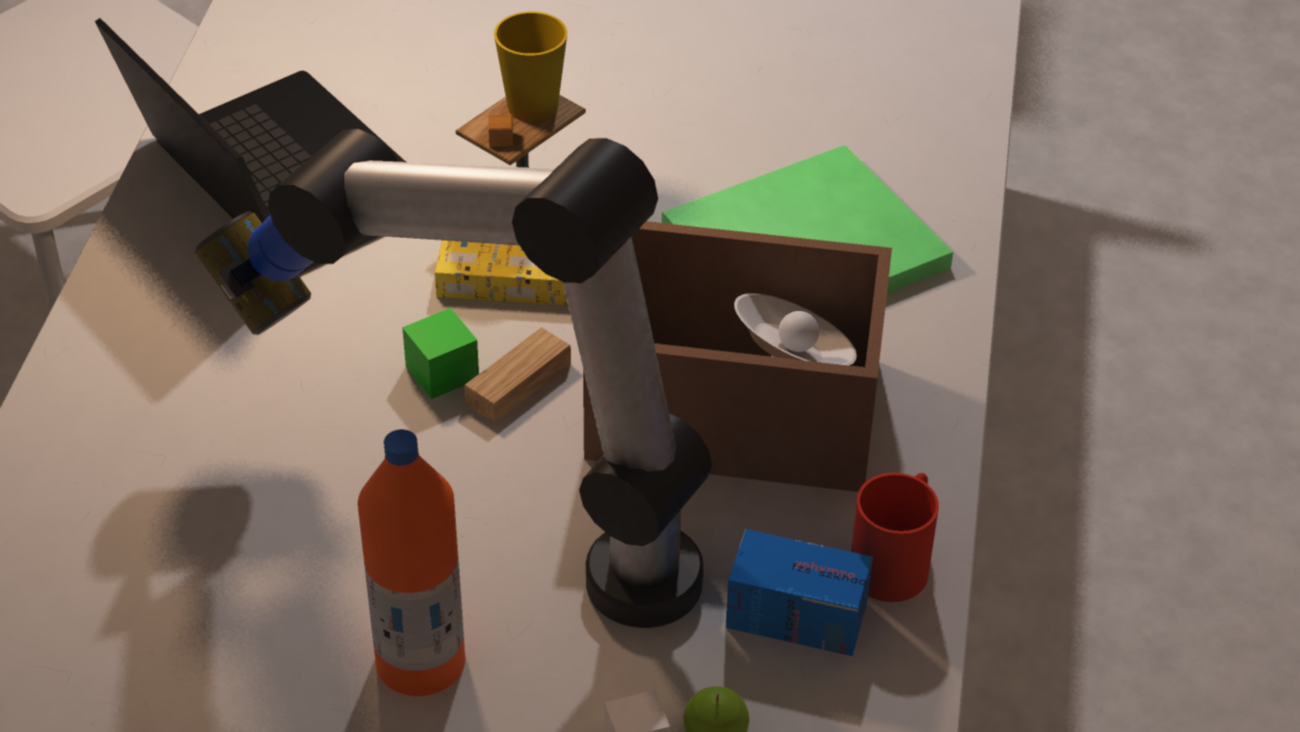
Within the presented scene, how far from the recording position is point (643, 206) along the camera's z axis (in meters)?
2.009

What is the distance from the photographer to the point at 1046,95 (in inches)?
155.45

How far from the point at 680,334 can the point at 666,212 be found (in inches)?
8.02

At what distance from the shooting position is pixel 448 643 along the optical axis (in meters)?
2.177

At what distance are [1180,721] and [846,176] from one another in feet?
2.856

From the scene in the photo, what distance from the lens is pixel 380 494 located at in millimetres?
2044

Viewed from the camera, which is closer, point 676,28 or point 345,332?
point 345,332

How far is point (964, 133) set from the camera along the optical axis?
2845 mm

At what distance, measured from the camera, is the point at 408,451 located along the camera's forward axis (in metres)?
2.015

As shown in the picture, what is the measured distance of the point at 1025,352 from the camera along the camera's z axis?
348.9 centimetres

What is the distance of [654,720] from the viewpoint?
214.5 centimetres

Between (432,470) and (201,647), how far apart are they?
359 mm

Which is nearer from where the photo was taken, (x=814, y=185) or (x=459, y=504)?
(x=459, y=504)

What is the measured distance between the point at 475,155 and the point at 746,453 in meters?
0.622

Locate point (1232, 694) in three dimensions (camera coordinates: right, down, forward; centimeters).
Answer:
(77.3, 43.5, 302.7)

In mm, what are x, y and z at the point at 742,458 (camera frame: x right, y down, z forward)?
(97, 97, 2400)

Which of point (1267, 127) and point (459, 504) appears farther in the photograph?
point (1267, 127)
